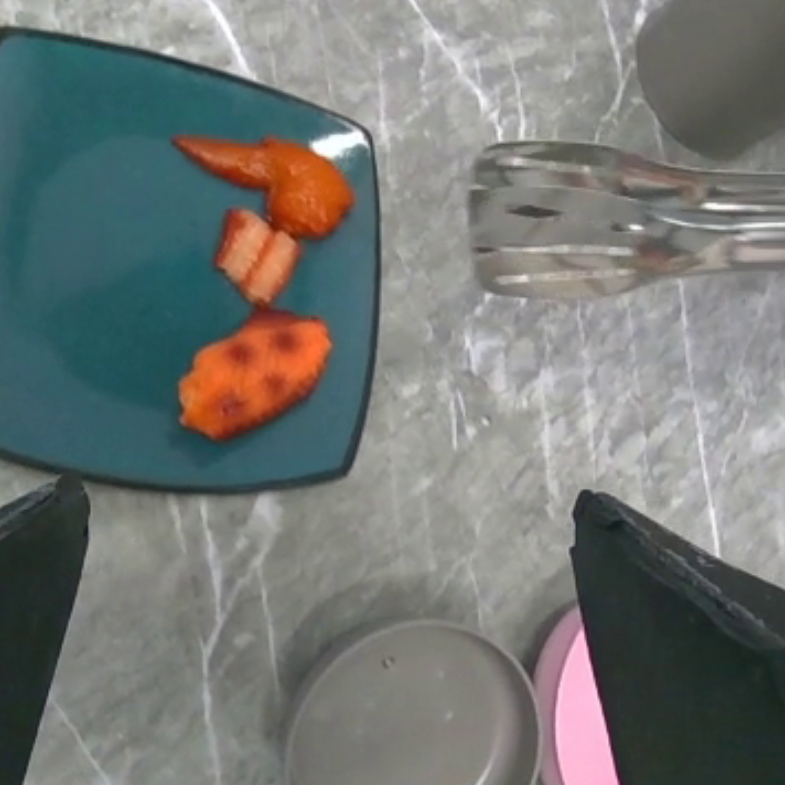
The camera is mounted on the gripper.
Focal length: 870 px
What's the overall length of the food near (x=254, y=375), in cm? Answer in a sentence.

Physically, the food near (x=254, y=375) is about 7.5 centimeters in length.

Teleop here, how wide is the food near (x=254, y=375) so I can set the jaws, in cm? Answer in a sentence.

Width-wise, the food near (x=254, y=375) comes in at 3.7 centimeters.

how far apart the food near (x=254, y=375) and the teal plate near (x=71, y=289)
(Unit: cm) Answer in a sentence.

In the real scene, the food near (x=254, y=375) and the teal plate near (x=71, y=289) are separated by 8.1 centimeters, point to point.

